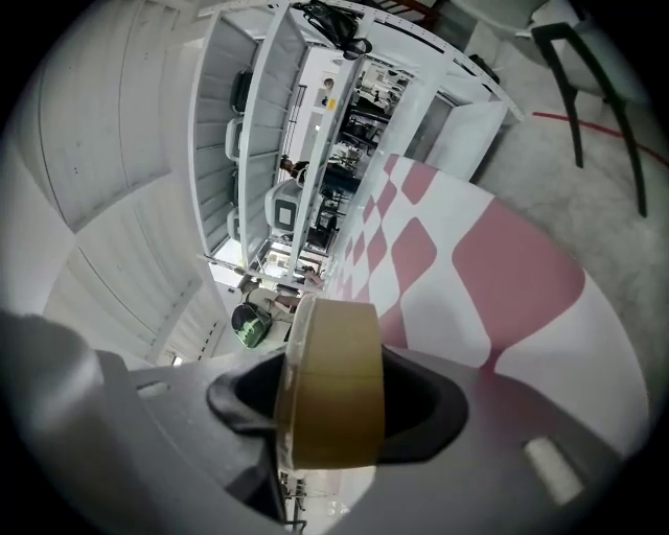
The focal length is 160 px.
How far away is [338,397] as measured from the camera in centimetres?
5.8

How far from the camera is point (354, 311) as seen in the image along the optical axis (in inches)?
3.69

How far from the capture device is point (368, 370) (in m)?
0.07

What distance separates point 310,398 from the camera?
5.8cm

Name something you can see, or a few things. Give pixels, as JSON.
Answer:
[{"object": "checked cloth", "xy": [492, 272]}]

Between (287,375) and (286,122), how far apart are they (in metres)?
1.41

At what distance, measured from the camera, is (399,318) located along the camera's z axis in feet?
0.46

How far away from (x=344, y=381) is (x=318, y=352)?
0.75 inches

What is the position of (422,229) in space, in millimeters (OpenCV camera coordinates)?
(88, -37, 147)

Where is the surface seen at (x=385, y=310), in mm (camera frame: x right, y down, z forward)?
(55, 52, 170)

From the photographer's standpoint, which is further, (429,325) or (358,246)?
(358,246)

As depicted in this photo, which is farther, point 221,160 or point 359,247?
point 221,160

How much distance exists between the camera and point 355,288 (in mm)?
289

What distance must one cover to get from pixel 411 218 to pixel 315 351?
0.17 m

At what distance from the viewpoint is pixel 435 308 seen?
104mm

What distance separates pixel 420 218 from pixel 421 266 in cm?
5.7

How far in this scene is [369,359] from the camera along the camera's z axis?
72mm

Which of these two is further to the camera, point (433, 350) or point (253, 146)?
point (253, 146)
